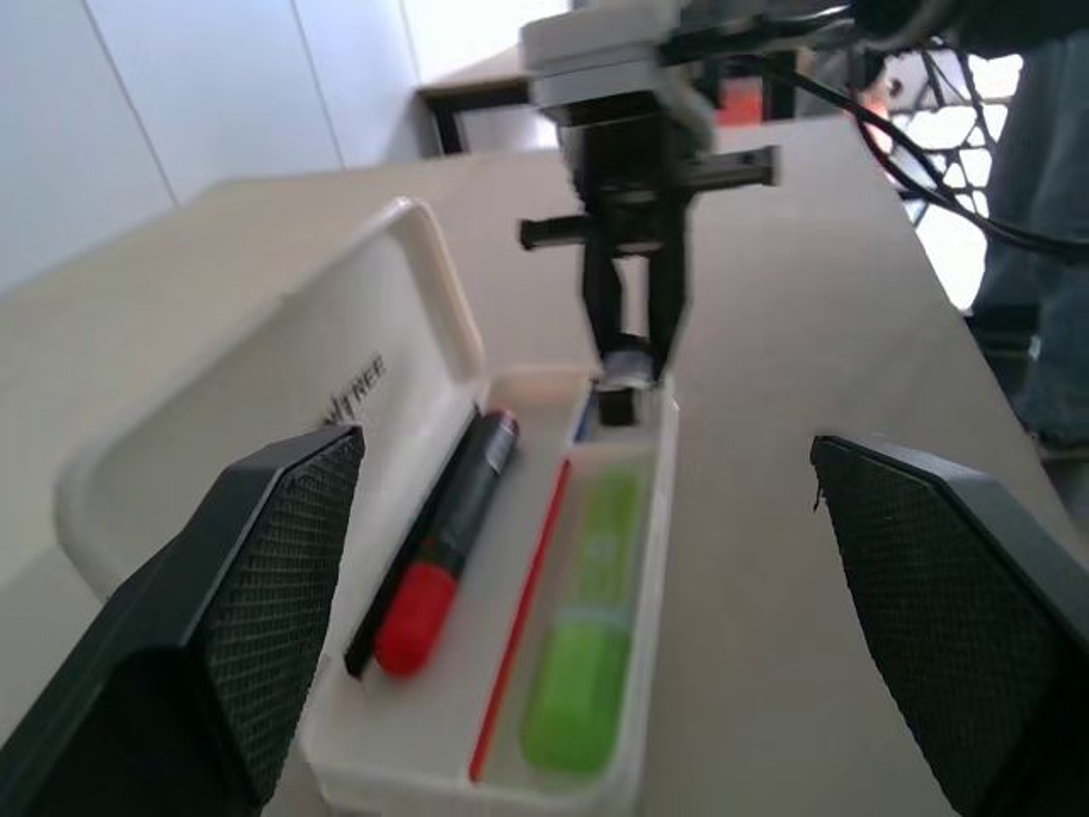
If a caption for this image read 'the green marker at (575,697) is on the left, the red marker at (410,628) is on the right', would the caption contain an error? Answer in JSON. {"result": "yes"}
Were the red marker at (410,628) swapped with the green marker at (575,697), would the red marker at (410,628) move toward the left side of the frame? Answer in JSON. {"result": "no"}
